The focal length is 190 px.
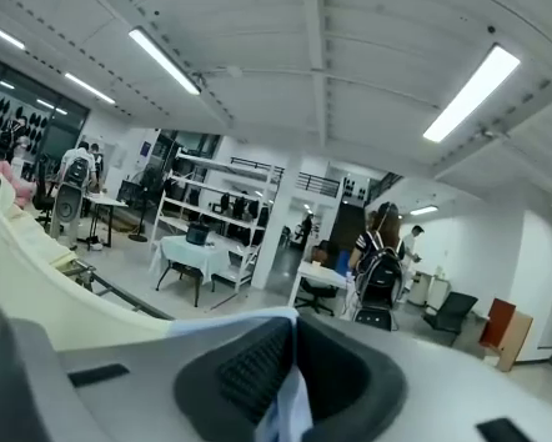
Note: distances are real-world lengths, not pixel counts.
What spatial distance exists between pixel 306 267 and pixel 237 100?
9.162 feet

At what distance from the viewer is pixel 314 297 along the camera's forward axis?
2775 millimetres

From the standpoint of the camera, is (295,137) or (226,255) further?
(295,137)

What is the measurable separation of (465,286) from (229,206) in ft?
14.34

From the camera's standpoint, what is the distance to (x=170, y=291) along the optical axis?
2.14m

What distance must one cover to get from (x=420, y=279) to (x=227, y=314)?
12.775 ft

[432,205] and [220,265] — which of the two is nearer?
[220,265]

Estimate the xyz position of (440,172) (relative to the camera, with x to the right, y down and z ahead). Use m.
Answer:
(2.543, -0.770, 2.238)

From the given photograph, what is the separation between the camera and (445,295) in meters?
2.58

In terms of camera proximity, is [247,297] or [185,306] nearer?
[185,306]

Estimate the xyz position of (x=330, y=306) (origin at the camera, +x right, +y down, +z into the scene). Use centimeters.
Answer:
(85.2, 139.2, 279.4)

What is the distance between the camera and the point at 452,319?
171.9cm

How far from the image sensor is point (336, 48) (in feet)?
4.28

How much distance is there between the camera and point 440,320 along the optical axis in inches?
69.61

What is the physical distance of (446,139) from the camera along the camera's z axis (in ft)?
5.76

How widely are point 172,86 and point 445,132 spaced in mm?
4001

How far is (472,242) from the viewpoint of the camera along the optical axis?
7.765 ft

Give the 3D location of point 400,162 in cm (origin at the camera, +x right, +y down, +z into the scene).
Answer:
(209.2, -100.6, 270.3)

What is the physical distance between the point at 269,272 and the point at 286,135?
2.56 meters

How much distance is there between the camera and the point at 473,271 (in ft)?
7.05

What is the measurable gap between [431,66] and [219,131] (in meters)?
3.71
